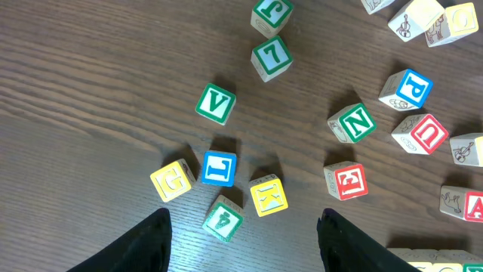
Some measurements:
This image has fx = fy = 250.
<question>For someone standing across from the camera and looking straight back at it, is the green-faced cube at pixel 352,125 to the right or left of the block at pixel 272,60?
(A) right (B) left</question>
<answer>B</answer>
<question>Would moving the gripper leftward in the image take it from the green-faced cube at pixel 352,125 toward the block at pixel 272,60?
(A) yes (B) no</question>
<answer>A</answer>
